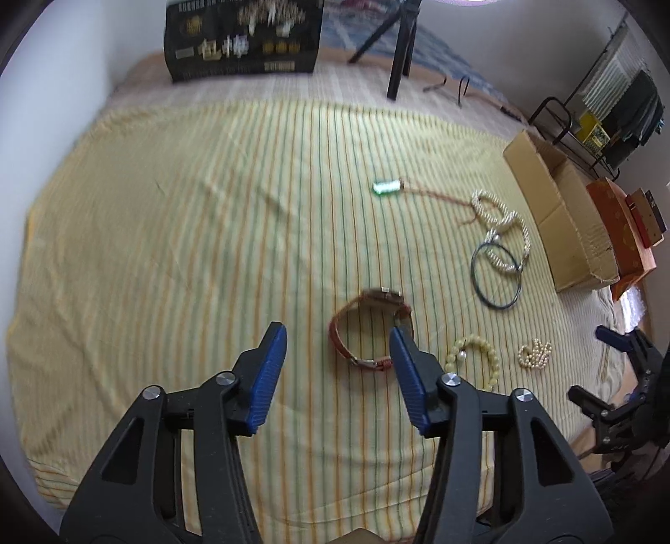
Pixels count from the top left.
**Question:** How much more remote from the camera is the tripod @ (399, 55) than the striped yellow cloth @ (167, 250) in metres? Digits only.
**Answer:** 0.123

**Question:** Depth estimate for the spot at pixel (486, 164), please. Give it in metres. Digits only.
**Answer:** 0.309

**Question:** Tell me the distance between the spot at pixel (174, 297) and the tripod @ (399, 55). Give it in metres. Digits only.
**Answer:** 0.433

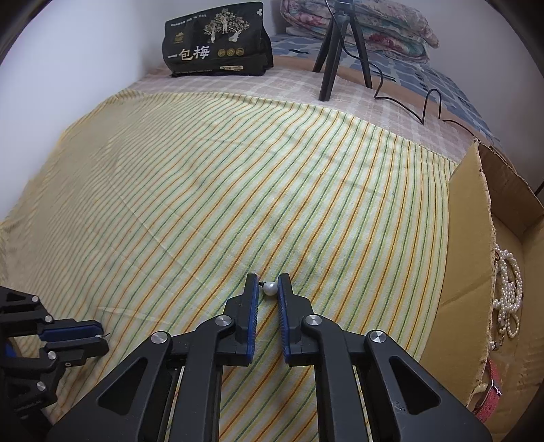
**Question:** How much more remote from the camera is the spot at pixel (328, 89) than the spot at pixel (180, 332) in metres? Digits only.
**Answer:** 0.138

**Question:** Depth estimate for the matching pearl @ (270, 288), please. Give it in metres. Digits only.
**Answer:** 0.117

**Question:** Tell me the distance between the matching pearl @ (270, 288) and the spot at pixel (353, 339). Give it in metres. Digits only.
**Answer:** 0.058

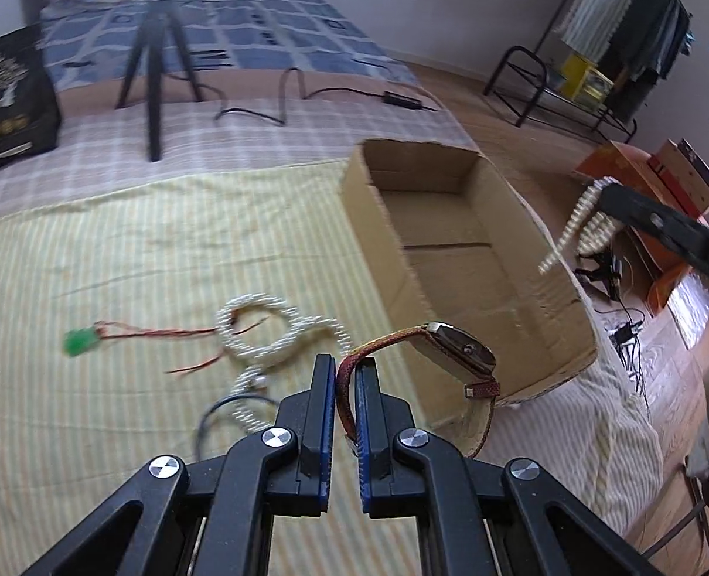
**Question:** How much more remote from the camera is the spot at pixel (213, 54) than the cardboard box @ (564, 342) in metres? Digits only.
**Answer:** 0.213

**Question:** Depth estimate for the spot at pixel (486, 168), please. Give it in metres. Digits only.
**Answer:** 0.375

**Question:** Tell me the distance between the spot at pixel (421, 473) and the spot at pixel (486, 168). Give it in metres. Digits only.
**Answer:** 0.377

